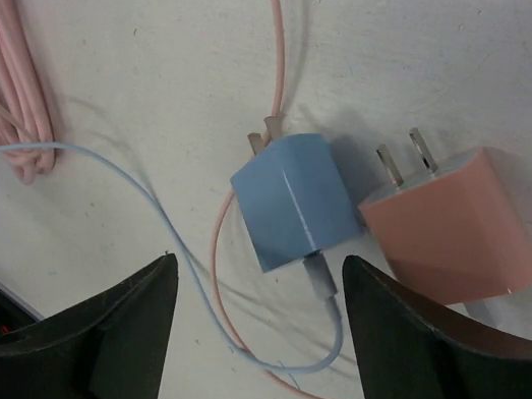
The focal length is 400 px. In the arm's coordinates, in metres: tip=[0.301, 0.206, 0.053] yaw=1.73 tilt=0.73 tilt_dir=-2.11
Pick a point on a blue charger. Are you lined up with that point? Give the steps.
Blue charger: at (291, 205)
Spot straight below the gripper: (280, 249)
Gap right in the picture ≈ 0.004 m
Gap up in the picture ≈ 0.021 m
Picture right, in the arm's axes = (cos(yaw), sin(yaw)) = (cos(1.73), sin(1.73)) = (-0.159, 0.987)
Picture up, in the arm's axes = (-sin(yaw), cos(yaw)) = (-0.987, -0.159)
Move = gap right × picture right + gap up × picture up = 0.004 × (-0.159, 0.987) + 0.021 × (-0.987, -0.159) = (-0.021, 0.001) m
Target = tip + move = (0.301, 0.206) + (-0.021, 0.001) = (0.280, 0.207) m
Length of the move = √((-0.021)² + 0.001²) = 0.021 m
Lined up (within 0.02 m)? 0.021 ≥ 0.02, so no
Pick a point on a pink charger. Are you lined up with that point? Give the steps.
Pink charger: at (449, 231)
Spot straight below the gripper: (280, 249)
Gap right in the picture ≈ 0.060 m
Gap up in the picture ≈ 0.024 m
Picture right, in the arm's axes = (cos(yaw), sin(yaw)) = (cos(1.73), sin(1.73)) = (-0.159, 0.987)
Picture up, in the arm's axes = (-sin(yaw), cos(yaw)) = (-0.987, -0.159)
Move = gap right × picture right + gap up × picture up = 0.060 × (-0.159, 0.987) + 0.024 × (-0.987, -0.159) = (-0.033, 0.055) m
Target = tip + move = (0.301, 0.206) + (-0.033, 0.055) = (0.268, 0.261) m
Length of the move = √((-0.033)² + 0.055²) = 0.064 m
Lined up (within 0.02 m)? 0.064 ≥ 0.02, so no
